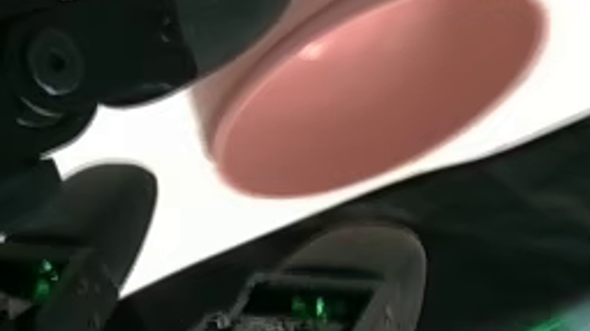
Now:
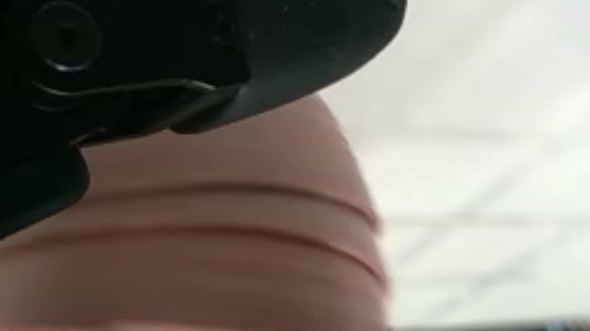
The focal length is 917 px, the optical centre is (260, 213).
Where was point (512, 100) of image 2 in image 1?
out of view
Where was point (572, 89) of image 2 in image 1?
out of view
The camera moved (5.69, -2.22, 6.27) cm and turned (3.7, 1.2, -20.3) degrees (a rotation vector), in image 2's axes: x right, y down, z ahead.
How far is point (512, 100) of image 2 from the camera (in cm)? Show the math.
Same point in image 1: out of view, so can't triangulate
Estimated depth ≈ 32.0 cm
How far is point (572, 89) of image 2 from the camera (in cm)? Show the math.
Same point in image 1: out of view, so can't triangulate
Estimated depth ≈ 31.8 cm
